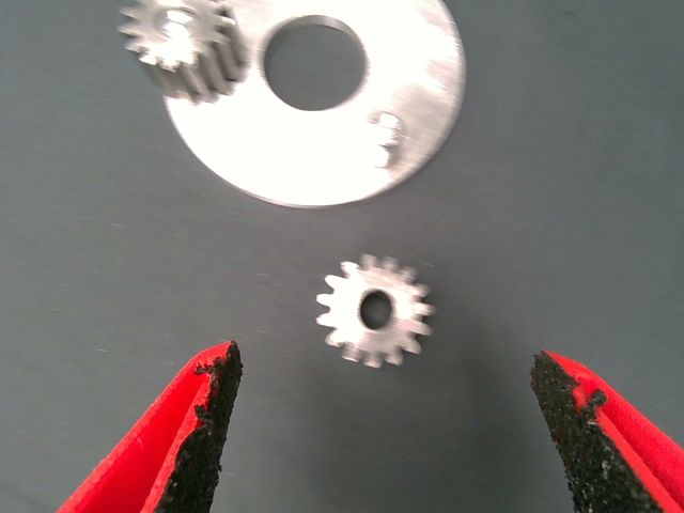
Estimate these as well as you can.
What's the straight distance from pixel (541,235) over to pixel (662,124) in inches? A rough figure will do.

3

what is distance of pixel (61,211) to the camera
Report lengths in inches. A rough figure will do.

7

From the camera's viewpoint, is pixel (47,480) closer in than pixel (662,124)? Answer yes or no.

yes

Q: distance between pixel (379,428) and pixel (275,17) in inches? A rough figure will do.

7

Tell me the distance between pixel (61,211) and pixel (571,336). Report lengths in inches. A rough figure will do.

9

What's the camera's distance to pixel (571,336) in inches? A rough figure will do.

7

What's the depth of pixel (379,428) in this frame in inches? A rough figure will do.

7

